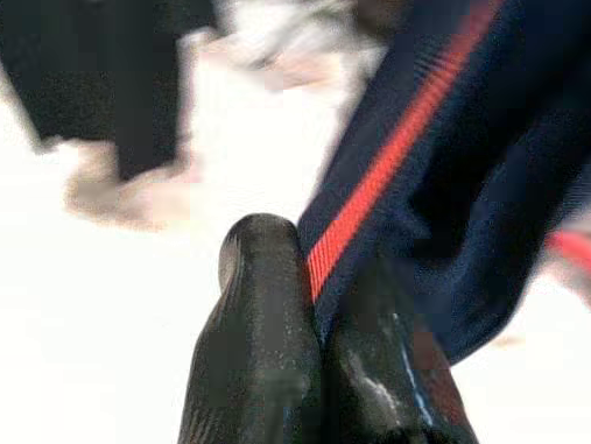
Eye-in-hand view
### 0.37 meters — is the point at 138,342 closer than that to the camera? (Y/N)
N

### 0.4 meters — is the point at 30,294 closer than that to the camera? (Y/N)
N

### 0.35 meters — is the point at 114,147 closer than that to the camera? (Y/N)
N

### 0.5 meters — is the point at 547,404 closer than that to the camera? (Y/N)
N

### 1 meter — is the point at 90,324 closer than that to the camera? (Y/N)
Y

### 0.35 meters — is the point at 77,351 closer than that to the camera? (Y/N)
N

